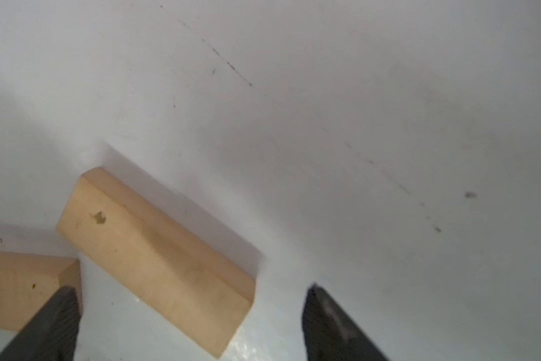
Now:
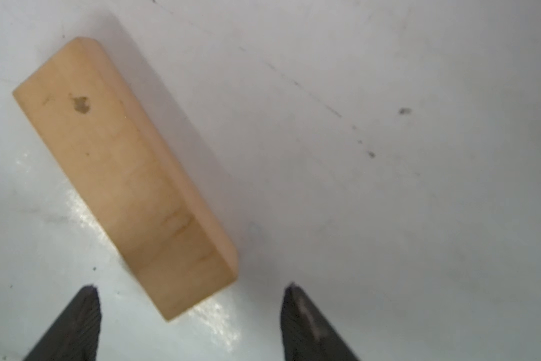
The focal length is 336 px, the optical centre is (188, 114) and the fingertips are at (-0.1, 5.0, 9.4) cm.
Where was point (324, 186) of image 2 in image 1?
[389, 252]
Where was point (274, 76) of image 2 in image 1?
[350, 153]
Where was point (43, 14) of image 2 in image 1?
[158, 87]
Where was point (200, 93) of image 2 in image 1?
[284, 160]
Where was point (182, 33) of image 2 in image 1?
[272, 112]
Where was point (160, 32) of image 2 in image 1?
[254, 109]
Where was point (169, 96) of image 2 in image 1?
[257, 161]
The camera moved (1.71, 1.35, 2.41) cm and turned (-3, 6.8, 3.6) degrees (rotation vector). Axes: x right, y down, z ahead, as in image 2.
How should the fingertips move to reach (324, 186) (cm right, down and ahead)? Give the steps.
Match in image 1: (389, 252)
Lens distortion: small, but non-square pixels can throw off triangulation
Depth by eye ≈ 9.8 cm
Right of the camera = (x - centre x) * depth / focal length = (324 - 188) * 9.8 / 336 = 4.0 cm
Down from the camera = (y - centre y) * depth / focal length = (186 - 114) * 9.8 / 336 = 2.1 cm
From the fingertips = (right, down, depth) - fingertips = (4.0, 2.1, 9.8) - (-0.1, 5.0, 9.4) = (4.1, -2.9, 0.4) cm
Would closing now pinch that exact spot? no
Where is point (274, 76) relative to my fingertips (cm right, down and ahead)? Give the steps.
Match in image 1: (350, 153)
Lens distortion: small, but non-square pixels can throw off triangulation
Depth by eye ≈ 9.6 cm
Right of the camera = (x - centre x) * depth / focal length = (274 - 188) * 9.6 / 336 = 2.5 cm
Down from the camera = (y - centre y) * depth / focal length = (76 - 114) * 9.6 / 336 = -1.1 cm
From the fingertips = (right, down, depth) - fingertips = (2.5, -1.1, 9.6) - (-0.1, 5.0, 9.4) = (2.6, -6.1, 0.2) cm
Would closing now pinch that exact spot? no
